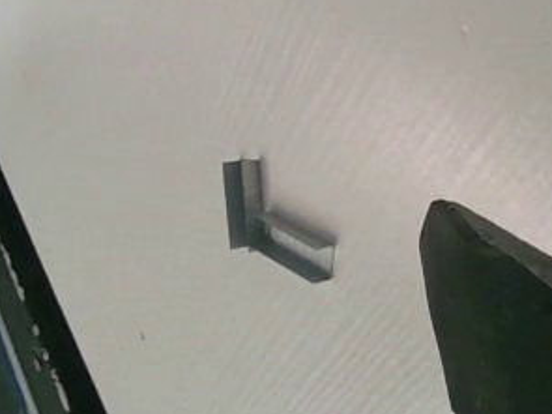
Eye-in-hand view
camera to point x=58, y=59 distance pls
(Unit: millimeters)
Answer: Maybe 426 mm.
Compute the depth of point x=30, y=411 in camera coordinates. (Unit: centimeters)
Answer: About 51.8 cm from the camera.
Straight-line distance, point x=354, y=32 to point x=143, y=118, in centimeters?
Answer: It comes to 14.1 cm.
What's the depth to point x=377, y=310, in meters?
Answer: Somewhere near 0.260 m.
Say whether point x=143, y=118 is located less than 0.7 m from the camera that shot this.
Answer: Yep
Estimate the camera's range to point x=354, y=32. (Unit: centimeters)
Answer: Its depth is about 25.0 cm.
